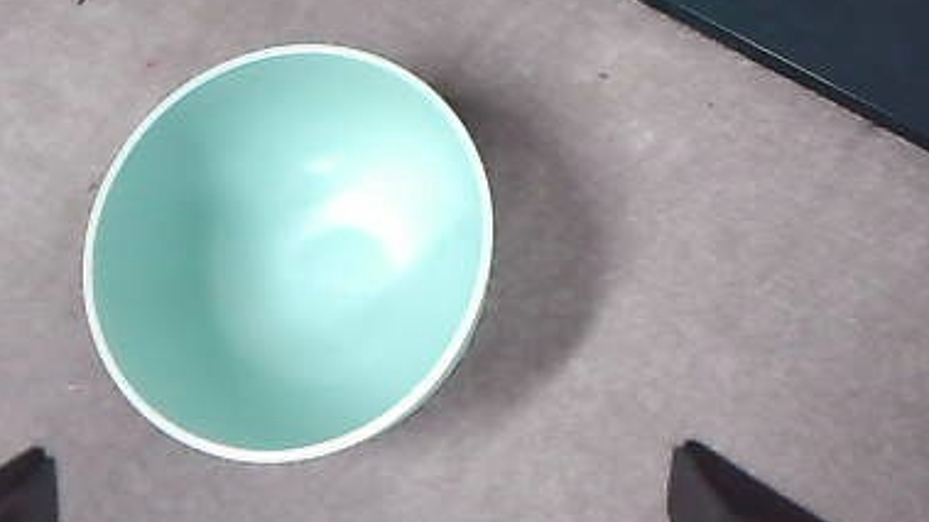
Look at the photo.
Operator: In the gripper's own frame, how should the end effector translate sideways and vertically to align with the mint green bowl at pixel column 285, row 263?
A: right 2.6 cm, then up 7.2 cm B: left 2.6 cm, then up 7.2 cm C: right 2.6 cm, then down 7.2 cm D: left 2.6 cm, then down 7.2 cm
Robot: D
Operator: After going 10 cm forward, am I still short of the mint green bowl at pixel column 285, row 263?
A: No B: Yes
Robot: B
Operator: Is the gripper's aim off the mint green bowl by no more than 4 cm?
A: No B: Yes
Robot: A
